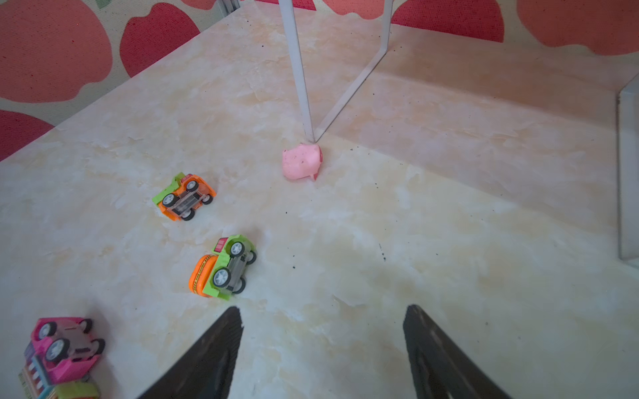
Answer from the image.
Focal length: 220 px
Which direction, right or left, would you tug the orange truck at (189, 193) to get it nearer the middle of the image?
Right
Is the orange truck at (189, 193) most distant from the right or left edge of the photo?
Right
